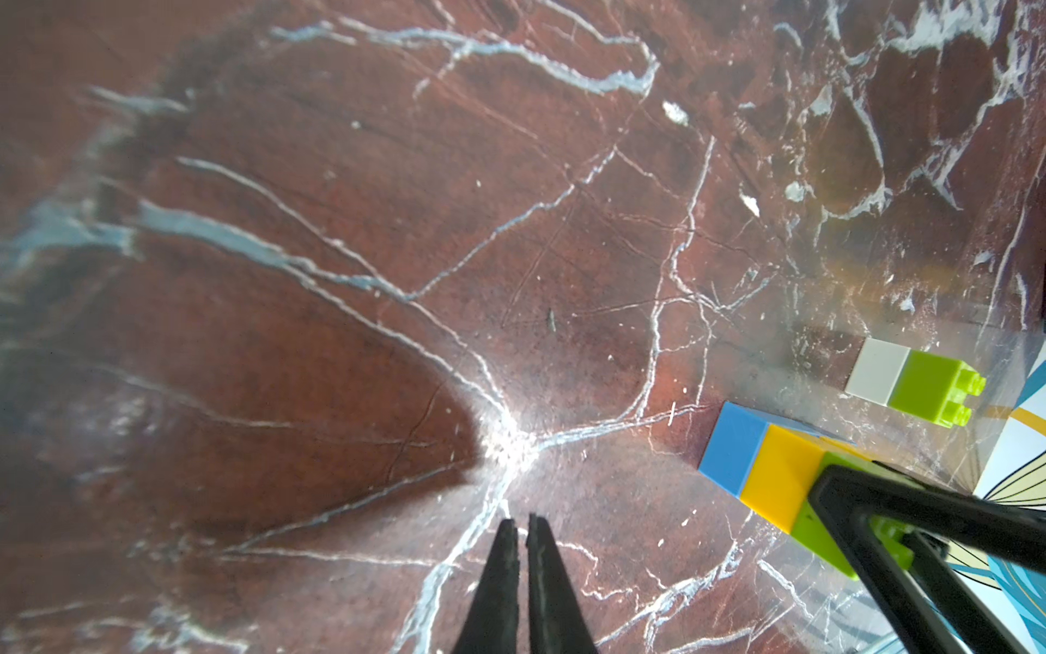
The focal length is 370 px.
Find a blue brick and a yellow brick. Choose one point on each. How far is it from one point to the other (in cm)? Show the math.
Blue brick: at (739, 432), depth ≈ 15.3 cm
Yellow brick: at (782, 475), depth ≈ 14.3 cm
Gap in the image plane ≈ 1.7 cm
Depth gap = 15.3 - 14.3 = 1.0 cm
Total distance = √(gap in the image plane² + depth gap²) = √(1.7² + 1.0²) = 2.0 cm
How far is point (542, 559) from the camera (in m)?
0.077
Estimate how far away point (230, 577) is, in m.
0.084
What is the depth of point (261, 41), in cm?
6.5
